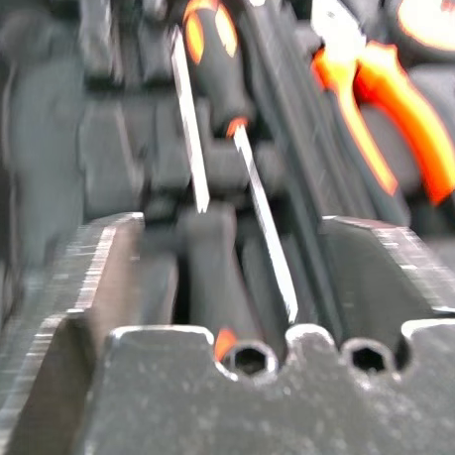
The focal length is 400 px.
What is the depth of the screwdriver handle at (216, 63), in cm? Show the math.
True size ≈ 2.5 cm
Edge pixels: (191, 70), (240, 58)
Size in the image = √((240 − 191)² + (70 − 58)²) = 50 px
Distance = focal length × true size ÷ size in the image = 400 × 2.5 ÷ 50 = 20.0 cm
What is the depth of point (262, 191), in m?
0.162
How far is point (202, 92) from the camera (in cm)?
18.5
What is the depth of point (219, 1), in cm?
21.1
